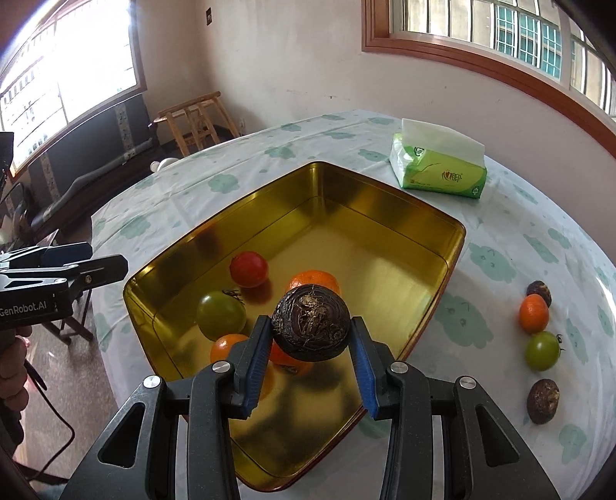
Straight-line distance, the dark brown fruit @ (311, 320) to the green tomato @ (221, 315) (inches)?
=> 2.9
Would a 0.6 in slot accommodate the dark brown fruit @ (311, 320) widthwise? (yes/no)
=> No.
Which one's further back, the green tomato @ (221, 315) or the dark brown fruit @ (311, 320)?
=> green tomato
